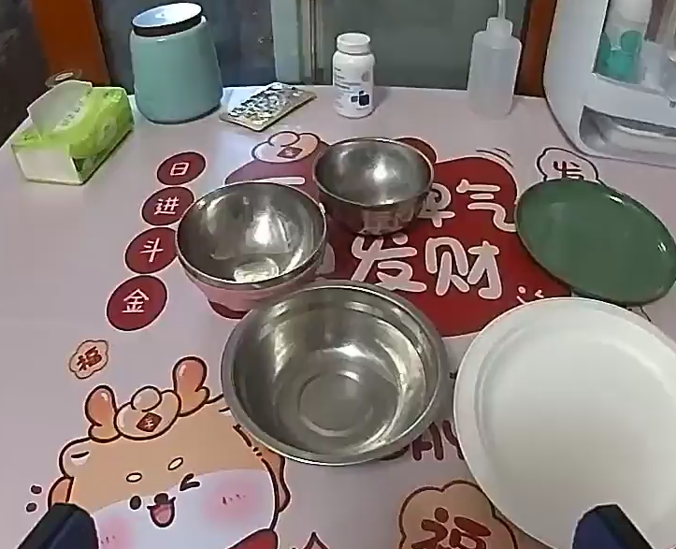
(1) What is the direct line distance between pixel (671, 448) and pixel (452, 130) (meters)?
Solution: approximately 0.450 meters
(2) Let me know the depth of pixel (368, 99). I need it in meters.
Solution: approximately 0.692 meters
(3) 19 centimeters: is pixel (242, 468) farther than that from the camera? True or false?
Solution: true
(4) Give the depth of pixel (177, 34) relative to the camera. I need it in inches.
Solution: approximately 24.7 inches
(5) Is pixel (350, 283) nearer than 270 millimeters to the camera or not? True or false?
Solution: false
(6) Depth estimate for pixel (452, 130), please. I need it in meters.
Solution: approximately 0.687 meters
